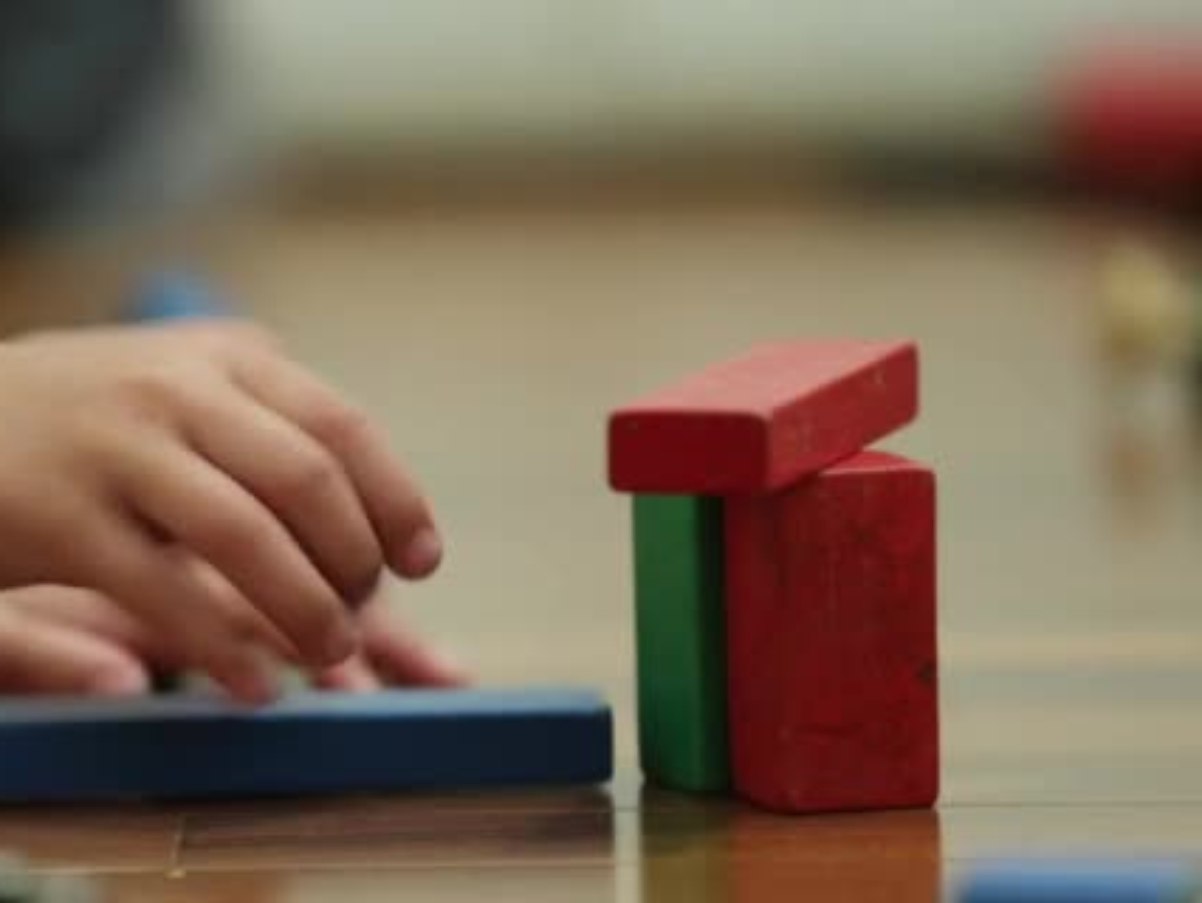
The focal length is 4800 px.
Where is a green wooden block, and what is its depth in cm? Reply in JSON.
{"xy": [681, 641], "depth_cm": 84.1}
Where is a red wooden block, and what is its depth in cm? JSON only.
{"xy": [833, 639], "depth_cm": 81.7}
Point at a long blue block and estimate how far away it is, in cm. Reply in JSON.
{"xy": [266, 746], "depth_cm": 86.2}
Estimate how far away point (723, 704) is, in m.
0.842
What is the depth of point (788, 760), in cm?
82.7
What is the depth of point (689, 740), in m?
0.851
